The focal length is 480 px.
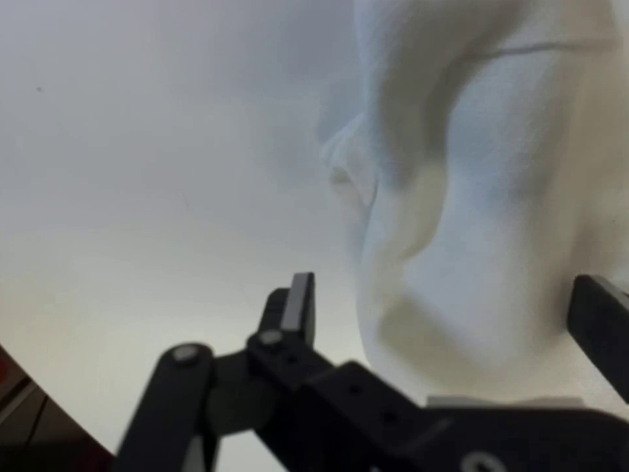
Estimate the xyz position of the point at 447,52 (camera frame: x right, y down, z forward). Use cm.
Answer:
(4.2, -5.8, 14.9)

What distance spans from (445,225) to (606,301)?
5.7 cm

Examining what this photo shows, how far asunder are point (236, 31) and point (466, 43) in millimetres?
83

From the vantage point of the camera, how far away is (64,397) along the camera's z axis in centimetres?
27.0

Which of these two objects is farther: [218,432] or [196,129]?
[196,129]

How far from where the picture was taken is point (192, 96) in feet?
0.627

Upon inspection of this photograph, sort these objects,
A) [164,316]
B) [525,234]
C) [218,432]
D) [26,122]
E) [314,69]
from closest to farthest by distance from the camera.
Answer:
[218,432], [525,234], [314,69], [26,122], [164,316]

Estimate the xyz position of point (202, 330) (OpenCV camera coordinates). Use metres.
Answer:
(-0.054, 0.045, 0.237)

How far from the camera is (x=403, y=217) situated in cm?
17.4

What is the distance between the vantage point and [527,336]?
164 mm

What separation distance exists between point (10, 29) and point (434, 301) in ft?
0.624

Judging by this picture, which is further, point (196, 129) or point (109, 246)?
point (109, 246)

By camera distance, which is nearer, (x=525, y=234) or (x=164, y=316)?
(x=525, y=234)

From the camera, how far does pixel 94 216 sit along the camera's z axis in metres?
0.220

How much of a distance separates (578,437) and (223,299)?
169 millimetres

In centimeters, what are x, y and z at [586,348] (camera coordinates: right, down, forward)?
(8.7, 3.6, 14.7)

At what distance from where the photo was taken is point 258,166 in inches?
7.80

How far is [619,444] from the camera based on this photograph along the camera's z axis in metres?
0.082

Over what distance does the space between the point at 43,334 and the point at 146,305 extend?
0.061 m

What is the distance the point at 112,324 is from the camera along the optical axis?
0.800 ft

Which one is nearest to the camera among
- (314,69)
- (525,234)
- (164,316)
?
(525,234)

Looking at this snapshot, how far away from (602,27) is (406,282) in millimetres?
107

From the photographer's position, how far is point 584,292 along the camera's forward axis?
5.84 inches
